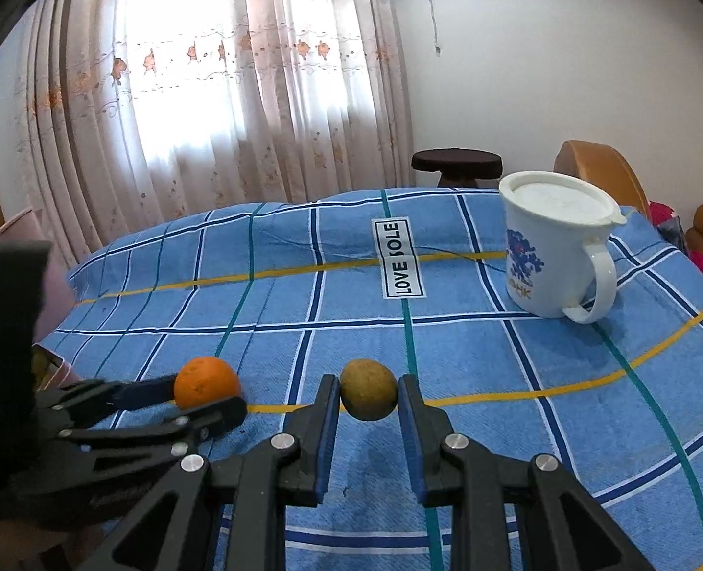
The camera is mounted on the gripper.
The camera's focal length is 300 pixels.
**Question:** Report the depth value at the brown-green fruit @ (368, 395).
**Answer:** around 11.9 cm

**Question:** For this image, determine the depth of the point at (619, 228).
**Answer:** around 21.3 cm

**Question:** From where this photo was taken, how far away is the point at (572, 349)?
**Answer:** around 17.1 cm

